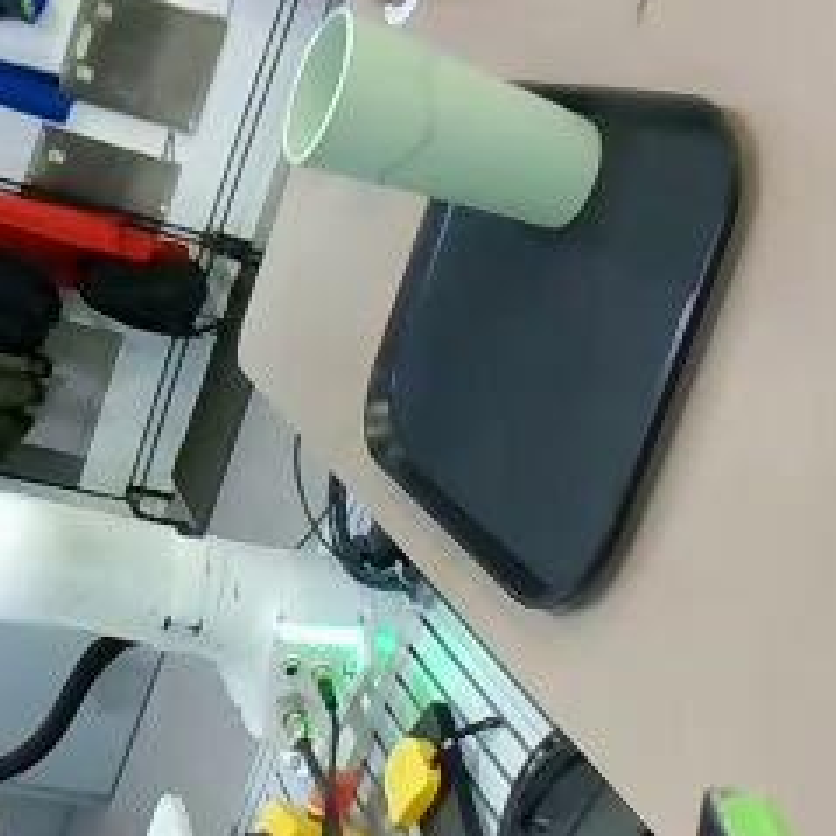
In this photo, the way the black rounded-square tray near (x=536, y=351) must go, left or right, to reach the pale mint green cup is left.
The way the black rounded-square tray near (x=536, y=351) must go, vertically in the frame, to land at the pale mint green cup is up.
